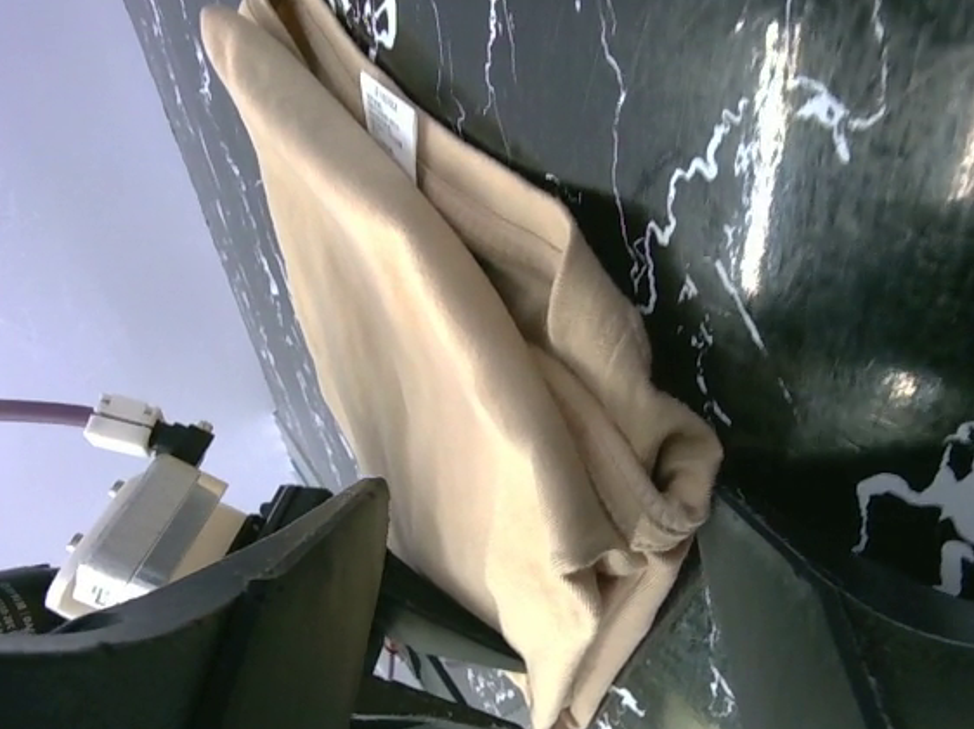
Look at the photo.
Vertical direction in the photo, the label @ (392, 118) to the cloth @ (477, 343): down.
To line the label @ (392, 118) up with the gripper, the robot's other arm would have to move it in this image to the right.
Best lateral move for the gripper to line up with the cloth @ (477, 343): left.
